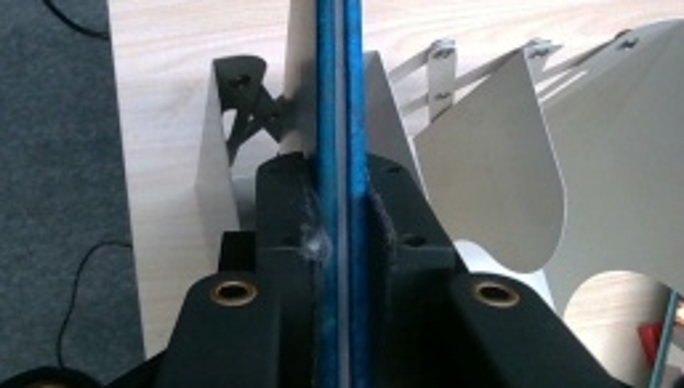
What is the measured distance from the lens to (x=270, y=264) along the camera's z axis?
0.255 ft

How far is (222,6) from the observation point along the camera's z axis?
16.12 inches

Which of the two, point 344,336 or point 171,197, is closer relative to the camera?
point 344,336

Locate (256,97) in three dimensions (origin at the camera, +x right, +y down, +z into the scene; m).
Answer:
(-0.038, -0.044, 0.255)

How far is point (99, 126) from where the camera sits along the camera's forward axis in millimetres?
1010

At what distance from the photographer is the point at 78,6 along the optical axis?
1054mm

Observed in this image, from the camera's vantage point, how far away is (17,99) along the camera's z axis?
3.219ft

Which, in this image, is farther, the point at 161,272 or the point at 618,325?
the point at 618,325

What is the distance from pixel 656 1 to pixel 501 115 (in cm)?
32.5

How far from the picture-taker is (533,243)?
11.22 inches

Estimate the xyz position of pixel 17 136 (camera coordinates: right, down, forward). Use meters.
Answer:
(-0.578, -0.101, 0.965)

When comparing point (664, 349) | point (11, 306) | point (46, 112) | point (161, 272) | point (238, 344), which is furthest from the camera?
point (46, 112)

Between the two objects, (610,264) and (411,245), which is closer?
(411,245)

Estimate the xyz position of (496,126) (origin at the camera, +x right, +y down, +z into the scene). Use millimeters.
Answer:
(77, -35, 301)

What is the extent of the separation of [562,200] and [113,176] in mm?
891

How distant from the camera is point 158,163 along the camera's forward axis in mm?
367

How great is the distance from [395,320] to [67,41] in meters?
1.130

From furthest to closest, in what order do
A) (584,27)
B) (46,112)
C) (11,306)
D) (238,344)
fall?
(46,112) > (11,306) > (584,27) > (238,344)

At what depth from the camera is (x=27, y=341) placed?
895mm

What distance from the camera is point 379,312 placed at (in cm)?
8.3

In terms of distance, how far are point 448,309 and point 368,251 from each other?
18mm

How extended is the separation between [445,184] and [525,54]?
0.108 meters

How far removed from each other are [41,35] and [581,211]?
1010mm
